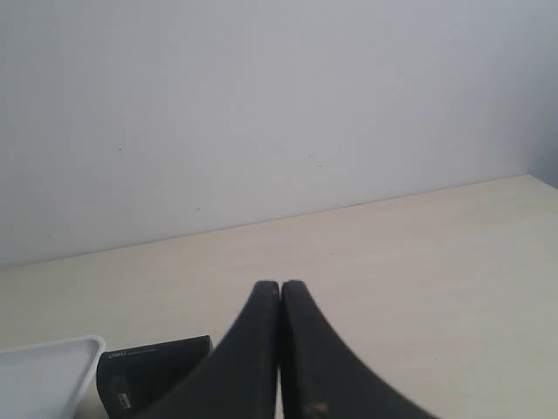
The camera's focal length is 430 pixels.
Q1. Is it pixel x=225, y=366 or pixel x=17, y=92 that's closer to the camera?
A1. pixel x=225, y=366

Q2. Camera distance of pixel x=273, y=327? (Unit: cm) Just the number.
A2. 9.1

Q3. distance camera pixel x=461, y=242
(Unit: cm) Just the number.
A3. 54.9

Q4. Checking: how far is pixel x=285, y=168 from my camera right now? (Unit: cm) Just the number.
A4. 65.9

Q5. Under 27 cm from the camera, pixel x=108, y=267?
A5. No

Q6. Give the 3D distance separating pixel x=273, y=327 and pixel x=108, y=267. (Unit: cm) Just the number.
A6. 60.5

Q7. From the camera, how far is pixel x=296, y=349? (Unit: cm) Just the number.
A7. 8.2

